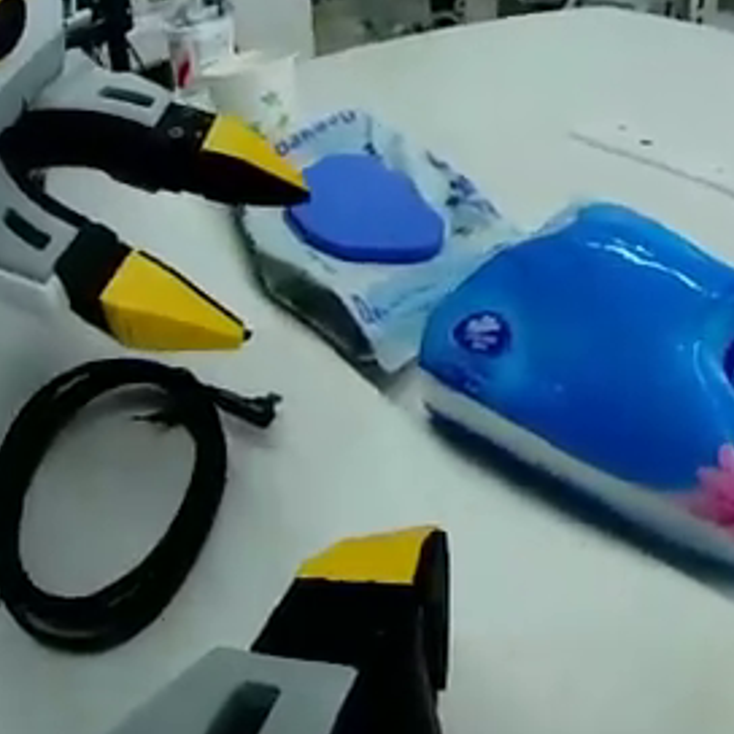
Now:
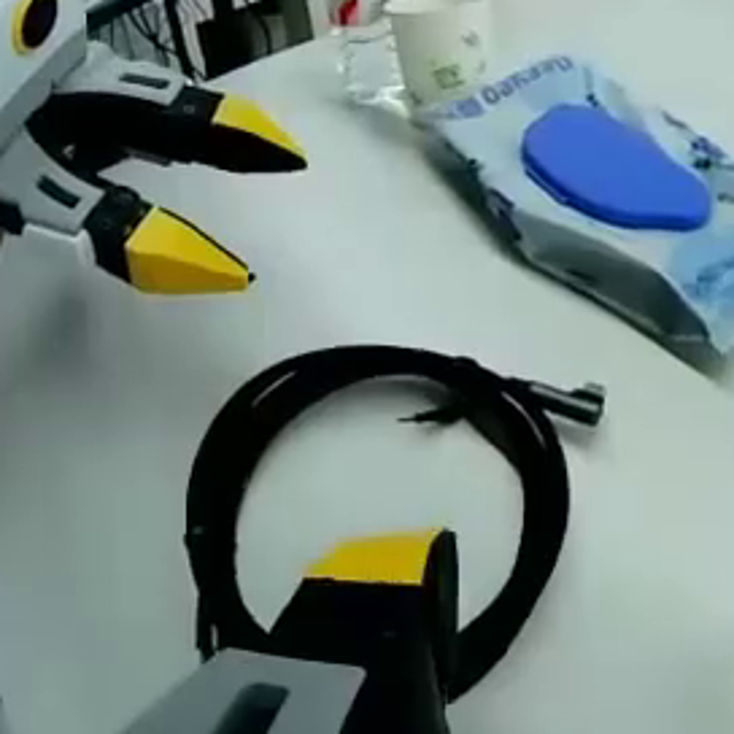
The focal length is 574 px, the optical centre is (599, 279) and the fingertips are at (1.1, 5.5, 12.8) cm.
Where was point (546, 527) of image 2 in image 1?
[196, 502]
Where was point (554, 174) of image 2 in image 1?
[301, 215]
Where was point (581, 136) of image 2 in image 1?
[341, 181]
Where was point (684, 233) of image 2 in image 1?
[407, 265]
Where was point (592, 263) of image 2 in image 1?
[305, 292]
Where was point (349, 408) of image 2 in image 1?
[107, 410]
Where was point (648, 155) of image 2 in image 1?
[402, 195]
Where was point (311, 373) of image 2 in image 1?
[86, 380]
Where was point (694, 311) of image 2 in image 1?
[365, 331]
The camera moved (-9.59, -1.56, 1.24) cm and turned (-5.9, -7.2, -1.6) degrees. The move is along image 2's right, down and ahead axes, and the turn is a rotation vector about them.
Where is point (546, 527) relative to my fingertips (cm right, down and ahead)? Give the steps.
Match in image 1: (196, 502)
Lens distortion: too large to triangulate
Depth ~ 14.6 cm
Right of the camera ~ -1.4 cm
Down from the camera ~ 6.8 cm
Offset = (right, down, depth) - fingertips = (-1.4, 6.8, 14.6) - (1.1, 5.5, 12.8) = (-2.5, 1.3, 1.8) cm
Would the fingertips close on that exact spot? no
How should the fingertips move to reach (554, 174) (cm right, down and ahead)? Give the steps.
Match in image 1: (301, 215)
Lens distortion: too large to triangulate
Depth ~ 26.6 cm
Right of the camera = (x - centre x) * depth / focal length = (554 - 599) * 26.6 / 574 = -2.1 cm
Down from the camera = (y - centre y) * depth / focal length = (174 - 279) * 26.6 / 574 = -4.9 cm
Offset = (right, down, depth) - fingertips = (-2.1, -4.9, 26.6) - (1.1, 5.5, 12.8) = (-3.2, -10.4, 13.8) cm
Would the fingertips close on that exact spot? no
